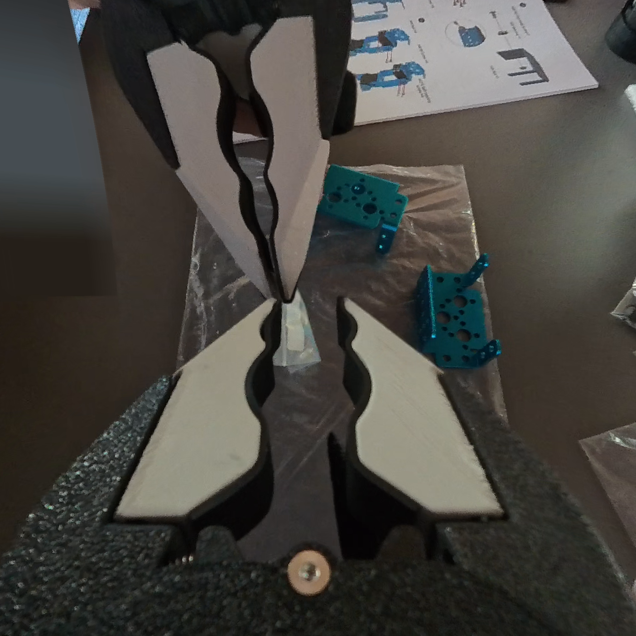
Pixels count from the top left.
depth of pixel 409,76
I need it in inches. 11.5 inches
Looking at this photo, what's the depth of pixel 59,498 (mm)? 63 millimetres
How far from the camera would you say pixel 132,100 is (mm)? 143 millimetres
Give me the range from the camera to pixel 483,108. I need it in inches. 11.1 inches
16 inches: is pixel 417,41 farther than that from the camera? nope
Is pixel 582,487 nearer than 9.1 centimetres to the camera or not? nope
